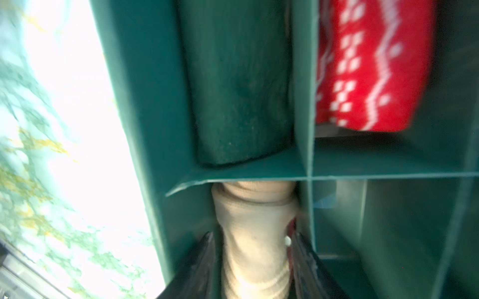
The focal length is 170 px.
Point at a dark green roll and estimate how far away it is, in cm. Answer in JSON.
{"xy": [235, 38], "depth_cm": 7.2}
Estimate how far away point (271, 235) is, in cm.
9.2
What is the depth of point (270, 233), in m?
0.09
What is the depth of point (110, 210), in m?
0.17
